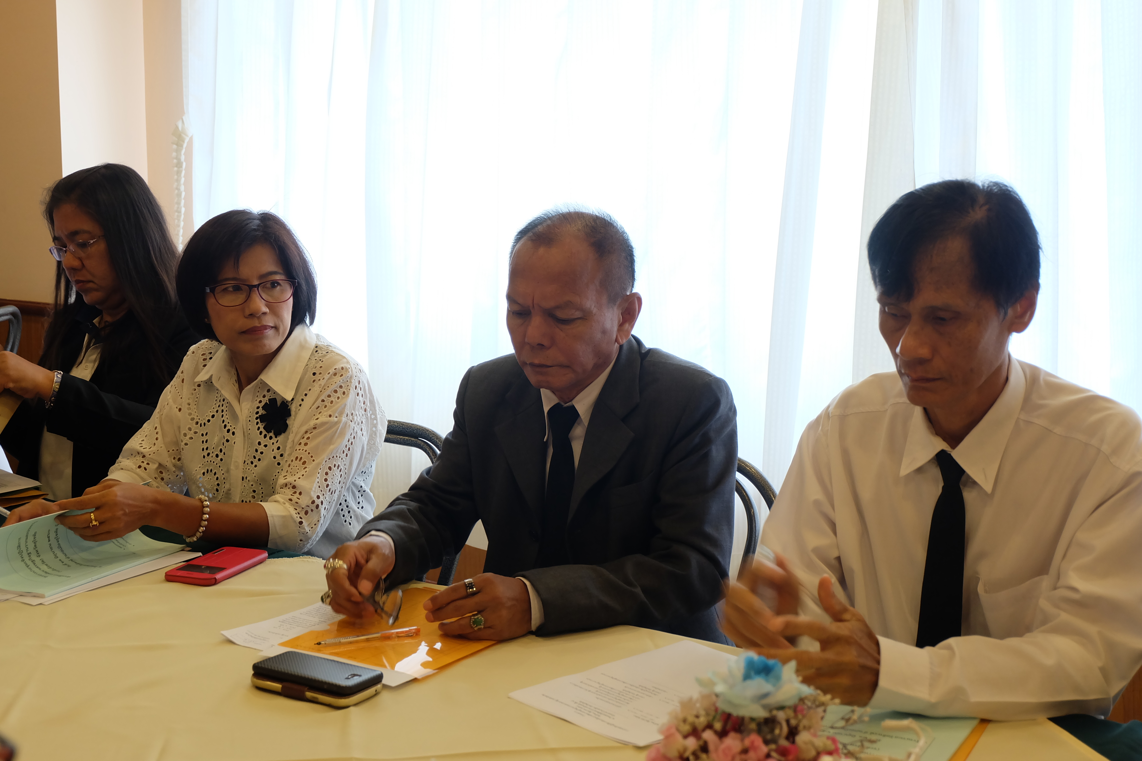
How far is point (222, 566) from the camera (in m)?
2.28
